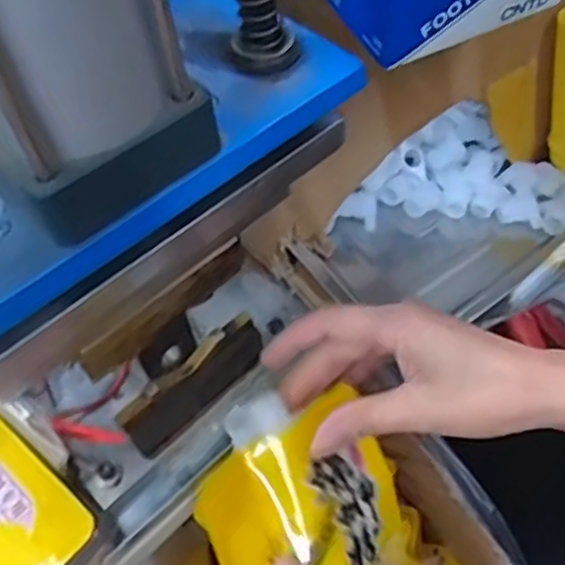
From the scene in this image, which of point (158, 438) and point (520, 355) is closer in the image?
point (520, 355)

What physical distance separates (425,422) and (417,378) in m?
0.021

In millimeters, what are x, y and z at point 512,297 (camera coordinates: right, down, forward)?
(160, 11, 452)

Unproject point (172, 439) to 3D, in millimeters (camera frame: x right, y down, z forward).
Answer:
(-68, 98, 439)

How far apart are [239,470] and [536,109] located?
36.2cm

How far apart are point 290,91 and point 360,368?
0.612 feet

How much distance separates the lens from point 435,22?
0.988 ft

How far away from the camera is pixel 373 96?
423 millimetres

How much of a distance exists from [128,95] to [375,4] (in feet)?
0.444

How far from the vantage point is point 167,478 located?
0.441m

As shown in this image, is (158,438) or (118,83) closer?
(118,83)

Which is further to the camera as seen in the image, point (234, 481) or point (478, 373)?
point (234, 481)

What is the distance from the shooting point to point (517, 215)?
1.673 ft

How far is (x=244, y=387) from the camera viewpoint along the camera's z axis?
45.3cm

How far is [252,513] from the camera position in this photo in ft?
1.174

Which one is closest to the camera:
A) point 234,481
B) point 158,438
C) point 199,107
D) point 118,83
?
point 118,83

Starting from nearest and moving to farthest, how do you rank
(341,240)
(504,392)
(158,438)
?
(504,392) < (158,438) < (341,240)

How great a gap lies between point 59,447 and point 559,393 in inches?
11.22

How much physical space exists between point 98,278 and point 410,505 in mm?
453

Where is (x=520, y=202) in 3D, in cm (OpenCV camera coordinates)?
(18.9, -6.3, 50.7)

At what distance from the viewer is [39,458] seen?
41.6 centimetres

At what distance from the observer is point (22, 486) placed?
1.326ft

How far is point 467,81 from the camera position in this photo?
17.72 inches
